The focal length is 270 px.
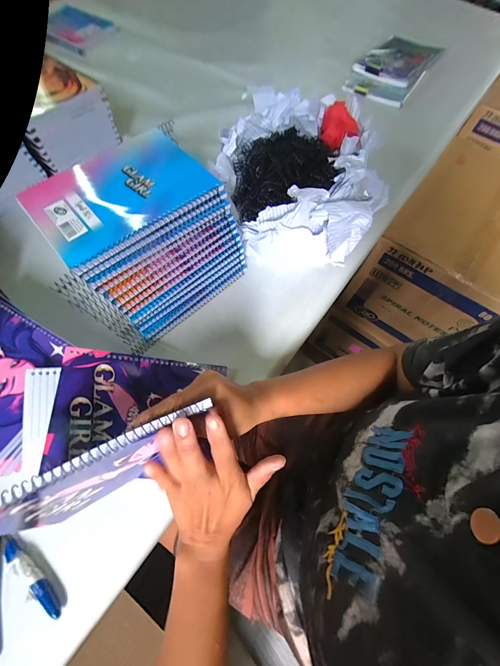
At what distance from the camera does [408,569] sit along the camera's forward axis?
161mm

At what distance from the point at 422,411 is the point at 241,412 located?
0.161m

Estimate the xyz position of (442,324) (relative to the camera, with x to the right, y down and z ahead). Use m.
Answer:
(0.436, -0.019, 0.605)

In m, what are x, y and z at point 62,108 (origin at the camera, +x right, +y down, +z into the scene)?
(-0.312, -0.376, 0.446)

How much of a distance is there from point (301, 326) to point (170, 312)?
0.198 meters

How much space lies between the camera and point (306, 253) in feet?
1.401

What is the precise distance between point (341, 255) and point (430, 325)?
1.200 ft

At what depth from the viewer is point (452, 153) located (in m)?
0.620

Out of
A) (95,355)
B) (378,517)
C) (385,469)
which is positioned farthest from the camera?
(95,355)

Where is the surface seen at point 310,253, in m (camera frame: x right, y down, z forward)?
(0.097, -0.127, 0.428)

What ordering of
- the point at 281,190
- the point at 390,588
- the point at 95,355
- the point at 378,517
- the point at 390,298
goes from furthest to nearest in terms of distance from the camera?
the point at 390,298 > the point at 281,190 > the point at 95,355 > the point at 378,517 > the point at 390,588

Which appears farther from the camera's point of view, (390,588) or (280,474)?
(280,474)

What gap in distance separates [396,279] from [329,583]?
563 mm

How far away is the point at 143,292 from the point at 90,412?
15.7 centimetres

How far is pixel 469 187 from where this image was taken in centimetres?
65.0

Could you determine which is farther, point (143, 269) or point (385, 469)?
point (143, 269)

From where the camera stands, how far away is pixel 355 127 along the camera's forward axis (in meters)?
0.459

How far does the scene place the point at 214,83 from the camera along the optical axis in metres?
0.747

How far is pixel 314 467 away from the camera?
0.391 m

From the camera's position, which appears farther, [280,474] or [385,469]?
[280,474]

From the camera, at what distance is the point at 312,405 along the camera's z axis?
30.9 centimetres

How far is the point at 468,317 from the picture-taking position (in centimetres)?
54.9

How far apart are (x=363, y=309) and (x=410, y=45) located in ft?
2.599
